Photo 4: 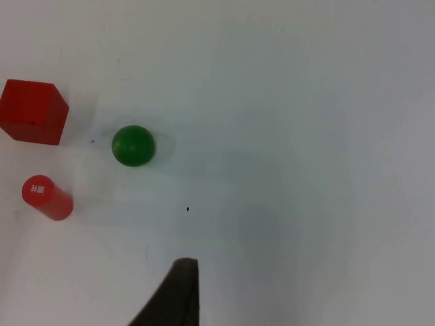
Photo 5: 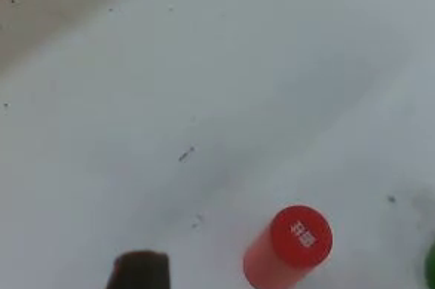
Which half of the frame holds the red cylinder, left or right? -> right
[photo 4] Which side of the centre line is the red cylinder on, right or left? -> left
